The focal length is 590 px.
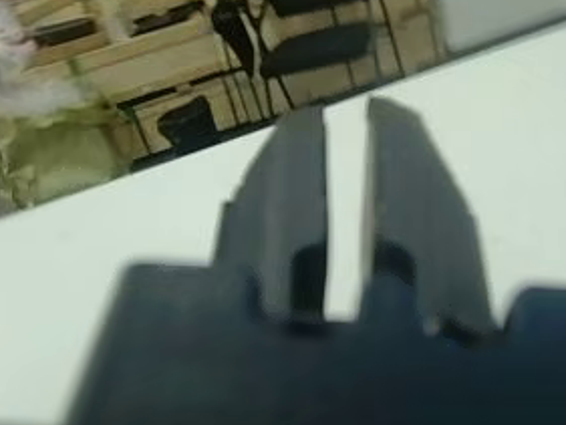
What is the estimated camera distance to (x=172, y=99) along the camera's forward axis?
2559mm

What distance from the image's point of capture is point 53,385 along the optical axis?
398 mm

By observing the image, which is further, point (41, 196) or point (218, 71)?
point (218, 71)

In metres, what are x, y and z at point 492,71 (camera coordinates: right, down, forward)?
(0.233, -0.157, 0.634)

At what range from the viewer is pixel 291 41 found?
7.790 feet

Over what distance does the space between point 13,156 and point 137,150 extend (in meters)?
0.47

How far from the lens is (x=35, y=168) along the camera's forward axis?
2.16m

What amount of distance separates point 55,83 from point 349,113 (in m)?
1.88

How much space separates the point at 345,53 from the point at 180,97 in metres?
0.79

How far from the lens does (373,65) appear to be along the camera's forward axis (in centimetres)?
251.6

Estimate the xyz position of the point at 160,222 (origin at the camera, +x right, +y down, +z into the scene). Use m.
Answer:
(-0.109, 0.008, 0.548)

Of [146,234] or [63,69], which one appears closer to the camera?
[146,234]

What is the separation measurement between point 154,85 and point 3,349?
2.19 metres

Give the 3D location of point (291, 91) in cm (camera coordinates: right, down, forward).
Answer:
(3.4, -51.6, 250.5)

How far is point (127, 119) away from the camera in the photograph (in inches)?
96.16

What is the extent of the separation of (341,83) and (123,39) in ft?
3.00

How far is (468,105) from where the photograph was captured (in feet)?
1.87

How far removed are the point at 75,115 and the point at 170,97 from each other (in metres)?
0.49

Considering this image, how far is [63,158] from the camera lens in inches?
85.42

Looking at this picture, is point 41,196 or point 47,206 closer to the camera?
point 47,206

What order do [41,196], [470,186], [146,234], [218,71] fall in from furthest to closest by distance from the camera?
1. [218,71]
2. [41,196]
3. [146,234]
4. [470,186]

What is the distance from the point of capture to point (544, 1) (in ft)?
8.37

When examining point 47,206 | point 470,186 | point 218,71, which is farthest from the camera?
point 218,71
